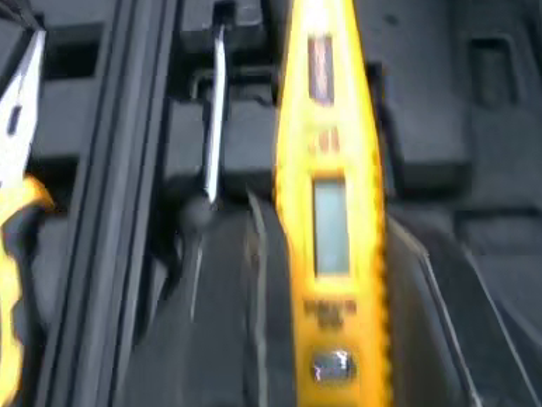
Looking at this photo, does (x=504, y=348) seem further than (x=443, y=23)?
No

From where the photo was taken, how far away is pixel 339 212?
0.090 m

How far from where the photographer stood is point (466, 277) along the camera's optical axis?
2.70 inches

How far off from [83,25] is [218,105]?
0.073 meters

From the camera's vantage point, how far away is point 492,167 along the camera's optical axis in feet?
0.558

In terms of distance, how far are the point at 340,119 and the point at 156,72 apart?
0.115m

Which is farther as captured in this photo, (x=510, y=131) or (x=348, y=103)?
(x=510, y=131)

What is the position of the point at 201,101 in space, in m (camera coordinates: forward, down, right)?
(0.196, -0.035, -0.024)

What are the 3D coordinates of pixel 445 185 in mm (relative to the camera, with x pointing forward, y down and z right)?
(170, -5, 54)

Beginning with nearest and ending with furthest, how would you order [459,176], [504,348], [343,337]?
[504,348] < [343,337] < [459,176]

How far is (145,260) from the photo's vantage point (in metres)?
0.167

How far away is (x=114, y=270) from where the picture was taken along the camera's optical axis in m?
0.167

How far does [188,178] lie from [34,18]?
0.105 meters

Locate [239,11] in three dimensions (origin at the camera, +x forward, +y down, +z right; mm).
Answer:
(205, -70, -11)

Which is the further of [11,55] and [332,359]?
[11,55]

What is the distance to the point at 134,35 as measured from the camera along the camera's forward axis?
205 millimetres

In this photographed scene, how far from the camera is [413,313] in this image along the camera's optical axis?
0.070 meters

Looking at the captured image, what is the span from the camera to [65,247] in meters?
0.174

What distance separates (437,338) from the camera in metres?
0.061

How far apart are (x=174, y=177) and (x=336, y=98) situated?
0.311 ft

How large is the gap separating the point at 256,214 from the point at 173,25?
0.445 feet

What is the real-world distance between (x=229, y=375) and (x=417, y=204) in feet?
0.418

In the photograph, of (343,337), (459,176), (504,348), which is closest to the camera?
(504,348)
